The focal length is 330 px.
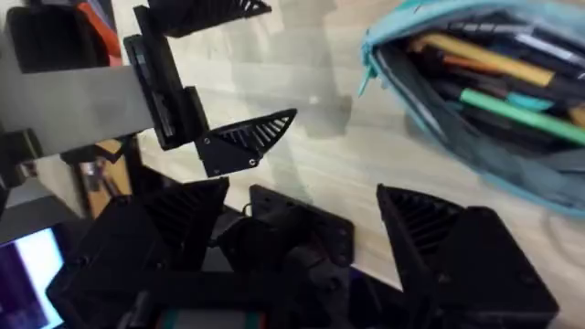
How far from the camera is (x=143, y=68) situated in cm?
28.4

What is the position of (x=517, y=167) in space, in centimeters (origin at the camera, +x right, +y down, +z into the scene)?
(15.1, 0.5, 22.9)

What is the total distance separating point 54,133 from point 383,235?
347mm

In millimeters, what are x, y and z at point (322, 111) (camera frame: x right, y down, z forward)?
(32, -60, 416)

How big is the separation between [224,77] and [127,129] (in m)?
0.270

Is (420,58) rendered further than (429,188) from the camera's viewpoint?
No

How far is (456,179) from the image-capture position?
1.089 feet

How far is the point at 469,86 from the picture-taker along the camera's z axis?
0.268 meters

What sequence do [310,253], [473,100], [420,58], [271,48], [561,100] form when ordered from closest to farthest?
[561,100]
[473,100]
[420,58]
[271,48]
[310,253]

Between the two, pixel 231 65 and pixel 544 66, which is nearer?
pixel 544 66

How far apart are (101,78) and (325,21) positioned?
0.237 m

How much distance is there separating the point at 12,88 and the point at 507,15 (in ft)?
1.079

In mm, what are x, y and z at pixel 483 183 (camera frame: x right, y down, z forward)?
(178, 22, 318)

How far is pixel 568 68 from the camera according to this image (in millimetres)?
221

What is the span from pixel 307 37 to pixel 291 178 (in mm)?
197

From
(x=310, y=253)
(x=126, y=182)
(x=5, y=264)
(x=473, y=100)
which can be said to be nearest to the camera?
(x=473, y=100)

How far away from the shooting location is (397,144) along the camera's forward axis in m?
0.364

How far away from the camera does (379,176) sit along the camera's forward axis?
15.35 inches

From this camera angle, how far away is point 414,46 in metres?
0.286

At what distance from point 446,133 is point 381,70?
67 mm

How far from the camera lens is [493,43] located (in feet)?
0.816

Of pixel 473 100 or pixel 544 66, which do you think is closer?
pixel 544 66

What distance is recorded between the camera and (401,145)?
0.360m
